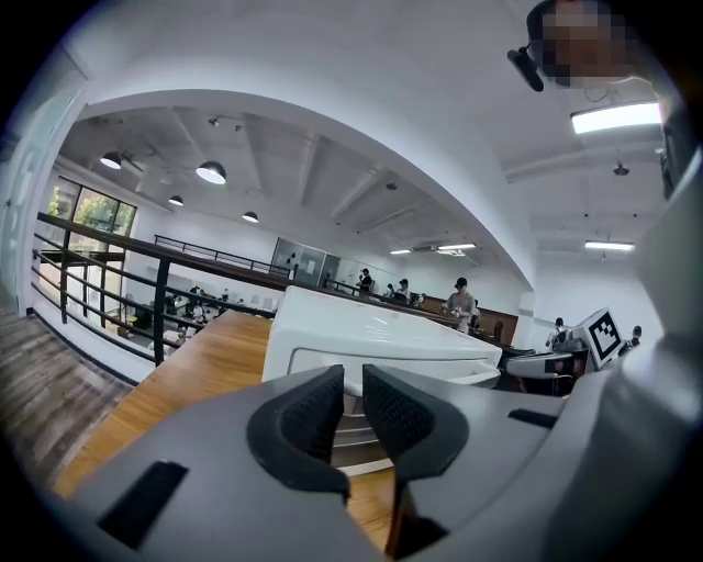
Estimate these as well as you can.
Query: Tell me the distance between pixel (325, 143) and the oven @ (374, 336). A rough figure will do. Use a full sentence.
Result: The real-world distance between pixel (325, 143) and the oven @ (374, 336) is approximately 12 ft.
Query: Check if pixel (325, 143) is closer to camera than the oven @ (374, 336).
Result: no
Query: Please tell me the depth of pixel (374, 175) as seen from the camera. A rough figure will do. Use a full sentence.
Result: The camera sees pixel (374, 175) at a depth of 10 ft.
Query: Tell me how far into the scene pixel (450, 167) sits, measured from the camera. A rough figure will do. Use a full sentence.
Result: From where the picture was taken, pixel (450, 167) is about 5 ft away.
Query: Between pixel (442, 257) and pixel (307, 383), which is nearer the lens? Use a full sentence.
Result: Comparing pixel (307, 383) and pixel (442, 257), the smaller distance from the camera belongs to pixel (307, 383).
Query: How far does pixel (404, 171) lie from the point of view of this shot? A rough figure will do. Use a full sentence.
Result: Measured from the camera, pixel (404, 171) is 4 ft away.
